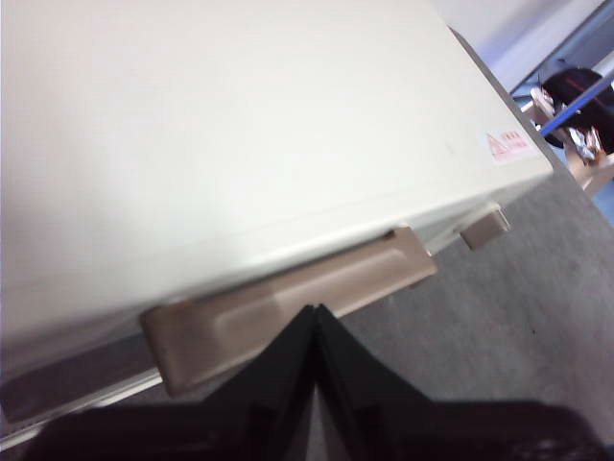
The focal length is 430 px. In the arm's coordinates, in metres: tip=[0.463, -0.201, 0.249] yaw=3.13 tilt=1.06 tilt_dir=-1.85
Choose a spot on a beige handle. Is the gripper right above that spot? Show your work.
Beige handle: pixel (289, 307)
Where the gripper would land: (284, 365)
Gap right in the image ~ 0.007 m
Gap up in the image ~ 0.028 m
Image right, in the arm's axes = (cos(yaw), sin(yaw)) = (cos(3.13), sin(3.13)) = (-1.000, 0.012)
Image up, in the arm's axes = (-sin(yaw), cos(yaw)) = (-0.012, -1.000)
Move = gap right * image right + gap up * image up = 0.007 * (-1.000, 0.012) + 0.028 * (-0.012, -1.000) = (-0.007, -0.028) m
Target = tip + move = (0.463, -0.201) + (-0.007, -0.028) = (0.456, -0.229) m
Distance to move = sqrt((-0.007)**2 + (-0.028)**2) = 0.029 m
Lined up (within 0.02 m)? 0.029 >= 0.02, so no
